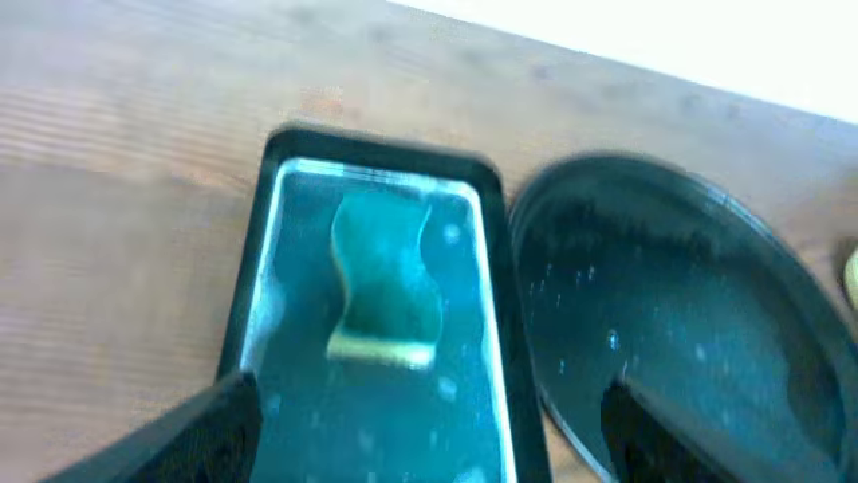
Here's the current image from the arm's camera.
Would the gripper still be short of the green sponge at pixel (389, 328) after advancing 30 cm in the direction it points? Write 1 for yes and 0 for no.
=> 0
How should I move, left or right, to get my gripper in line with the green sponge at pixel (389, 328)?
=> Left.
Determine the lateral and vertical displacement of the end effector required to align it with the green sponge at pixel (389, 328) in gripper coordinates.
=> Left 2.7 cm, down 10.1 cm.
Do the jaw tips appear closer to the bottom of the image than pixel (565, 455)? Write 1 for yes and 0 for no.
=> 0.
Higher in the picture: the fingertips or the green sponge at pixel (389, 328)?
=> The green sponge at pixel (389, 328).
